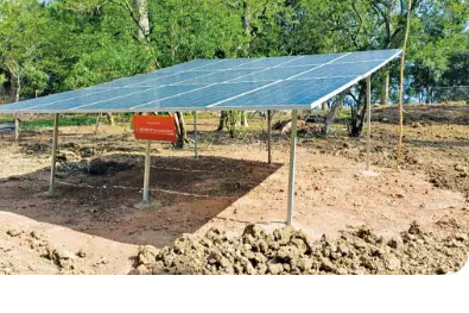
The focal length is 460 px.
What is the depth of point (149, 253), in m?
6.426
